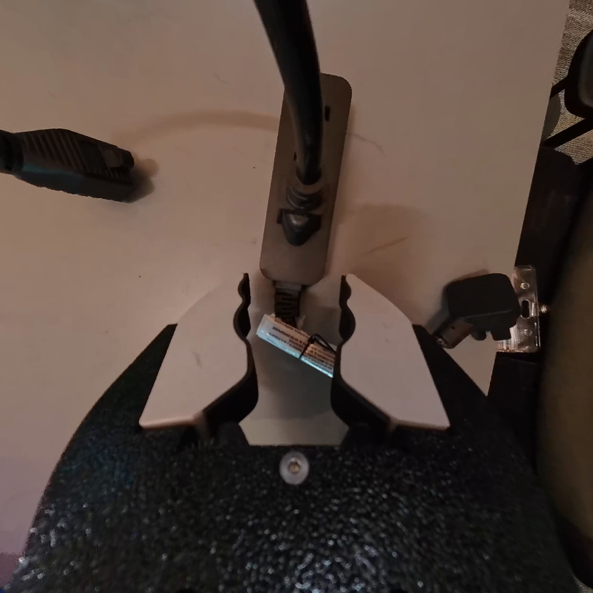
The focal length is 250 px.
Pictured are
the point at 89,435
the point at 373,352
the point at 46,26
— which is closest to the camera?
the point at 89,435

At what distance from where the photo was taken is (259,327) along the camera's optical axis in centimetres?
15.5

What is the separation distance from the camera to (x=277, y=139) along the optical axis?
0.148 m

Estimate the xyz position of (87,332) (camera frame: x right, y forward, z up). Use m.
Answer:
(-0.138, 0.164, -0.024)

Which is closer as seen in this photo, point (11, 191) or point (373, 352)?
point (373, 352)

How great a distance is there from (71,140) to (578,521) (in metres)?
0.406

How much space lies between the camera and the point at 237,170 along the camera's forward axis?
0.163 metres

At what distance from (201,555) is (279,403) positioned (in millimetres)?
139

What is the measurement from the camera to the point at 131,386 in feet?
0.224

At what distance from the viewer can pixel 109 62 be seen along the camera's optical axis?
6.08 inches

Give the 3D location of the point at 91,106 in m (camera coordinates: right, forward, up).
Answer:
(-0.128, 0.156, 0.119)

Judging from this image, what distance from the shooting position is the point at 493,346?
17.9cm

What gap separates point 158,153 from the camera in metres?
0.160

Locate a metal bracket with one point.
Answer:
(526, 311)

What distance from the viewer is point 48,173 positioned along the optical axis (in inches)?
4.62

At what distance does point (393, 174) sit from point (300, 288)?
0.102 meters

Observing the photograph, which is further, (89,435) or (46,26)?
(46,26)

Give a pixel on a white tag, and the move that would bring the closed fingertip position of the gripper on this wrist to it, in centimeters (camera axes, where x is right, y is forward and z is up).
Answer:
(295, 345), offset (0.0, 1.0, -4.1)

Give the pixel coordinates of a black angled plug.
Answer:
[478, 304]

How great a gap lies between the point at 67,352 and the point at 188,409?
160 mm

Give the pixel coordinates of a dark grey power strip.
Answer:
(334,134)
